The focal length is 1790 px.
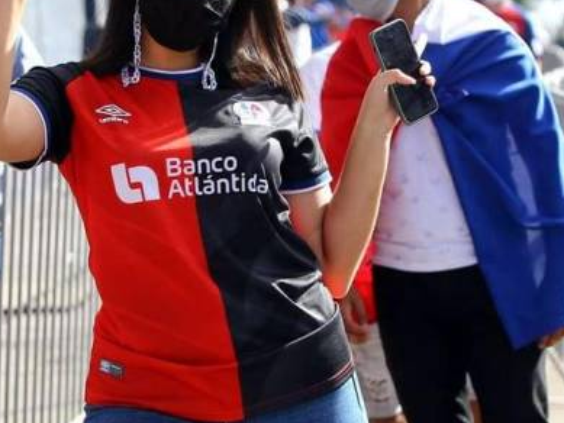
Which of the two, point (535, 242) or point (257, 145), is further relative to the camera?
point (535, 242)

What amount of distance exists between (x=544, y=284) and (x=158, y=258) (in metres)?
1.55

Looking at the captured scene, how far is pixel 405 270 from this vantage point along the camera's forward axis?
4541mm

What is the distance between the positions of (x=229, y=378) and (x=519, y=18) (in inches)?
335

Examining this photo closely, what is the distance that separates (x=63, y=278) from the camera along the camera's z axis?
5.67 m

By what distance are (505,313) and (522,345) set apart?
95 millimetres

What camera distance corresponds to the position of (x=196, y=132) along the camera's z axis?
10.5 ft

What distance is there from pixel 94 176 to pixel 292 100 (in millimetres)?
455

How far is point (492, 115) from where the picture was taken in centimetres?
447

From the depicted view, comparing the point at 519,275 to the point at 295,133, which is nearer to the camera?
the point at 295,133

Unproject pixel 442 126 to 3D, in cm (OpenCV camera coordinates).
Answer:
(40, -21, 449)

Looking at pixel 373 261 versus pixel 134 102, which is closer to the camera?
pixel 134 102

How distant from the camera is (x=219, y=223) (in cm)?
317

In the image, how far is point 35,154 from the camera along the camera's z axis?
10.4 feet

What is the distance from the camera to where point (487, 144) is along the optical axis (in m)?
4.46

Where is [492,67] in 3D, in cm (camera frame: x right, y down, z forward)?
(52, -36, 447)

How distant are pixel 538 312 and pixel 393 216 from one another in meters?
0.44

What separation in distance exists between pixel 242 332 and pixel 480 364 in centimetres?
151

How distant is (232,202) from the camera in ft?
10.4

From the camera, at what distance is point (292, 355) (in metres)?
3.19

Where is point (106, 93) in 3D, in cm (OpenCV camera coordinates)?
(-32, -22, 329)
